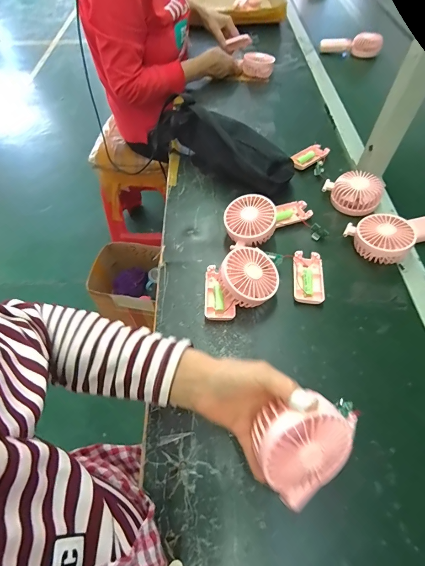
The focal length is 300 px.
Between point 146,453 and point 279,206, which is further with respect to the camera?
point 279,206

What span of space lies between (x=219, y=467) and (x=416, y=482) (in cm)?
22.6

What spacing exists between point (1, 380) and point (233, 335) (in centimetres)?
30.4

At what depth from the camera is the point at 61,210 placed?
158.1cm

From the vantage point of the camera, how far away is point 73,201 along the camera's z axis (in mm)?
1585

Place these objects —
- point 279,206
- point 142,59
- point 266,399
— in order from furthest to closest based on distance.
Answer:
point 142,59 → point 279,206 → point 266,399

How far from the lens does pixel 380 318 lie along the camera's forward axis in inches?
18.02

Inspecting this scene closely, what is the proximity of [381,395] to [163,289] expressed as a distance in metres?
0.345

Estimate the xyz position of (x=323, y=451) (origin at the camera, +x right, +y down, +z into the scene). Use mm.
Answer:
(100, 151, 273)

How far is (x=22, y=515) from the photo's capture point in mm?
160

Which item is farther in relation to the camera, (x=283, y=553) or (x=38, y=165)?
(x=38, y=165)

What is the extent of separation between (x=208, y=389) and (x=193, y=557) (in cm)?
18.1

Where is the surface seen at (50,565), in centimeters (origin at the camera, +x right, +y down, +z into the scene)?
(-8.7, 15.2, 16.4)

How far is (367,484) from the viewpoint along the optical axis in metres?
0.344

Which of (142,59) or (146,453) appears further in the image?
(142,59)

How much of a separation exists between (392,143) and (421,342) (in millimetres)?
378

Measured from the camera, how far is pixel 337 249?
53.8 cm

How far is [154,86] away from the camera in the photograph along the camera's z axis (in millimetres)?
761

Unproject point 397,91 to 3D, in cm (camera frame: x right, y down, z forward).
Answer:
(30.6, -31.6, 50.3)

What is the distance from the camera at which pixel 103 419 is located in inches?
41.70

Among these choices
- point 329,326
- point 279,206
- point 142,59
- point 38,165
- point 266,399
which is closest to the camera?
point 266,399

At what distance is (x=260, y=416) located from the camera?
0.289 metres

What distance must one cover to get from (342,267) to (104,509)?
18.31 inches
